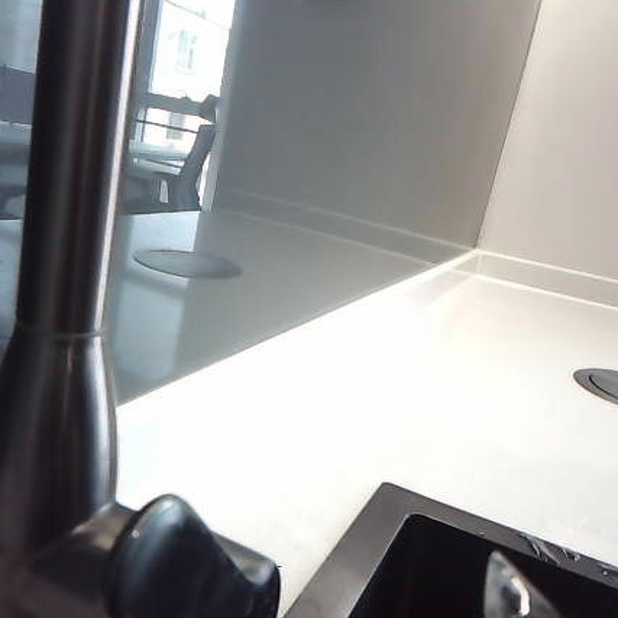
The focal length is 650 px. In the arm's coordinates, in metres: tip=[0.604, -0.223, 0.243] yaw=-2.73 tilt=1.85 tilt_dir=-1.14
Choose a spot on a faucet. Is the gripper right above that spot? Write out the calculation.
Faucet: at (62, 261)
Where the gripper would land: below the image
Gap right in the image ≈ -0.053 m
Gap up in the image ≈ 0.088 m
Image right, in the arm's axes = (cos(yaw), sin(yaw)) = (cos(-2.73), sin(-2.73)) = (-0.916, -0.400)
Image up, in the arm's axes = (-sin(yaw), cos(yaw)) = (0.400, -0.916)
Move = gap right · image right + gap up · image up = -0.053 · (-0.916, -0.400) + 0.088 · (0.400, -0.916) = (0.084, -0.059) m
Goal = tip + move = (0.604, -0.223) + (0.084, -0.059) = (0.688, -0.282) m
Distance to move = √(0.084² + (-0.059)²) = 0.103 m
Lined up (within 0.02 m)? 0.103 ≥ 0.02, so no
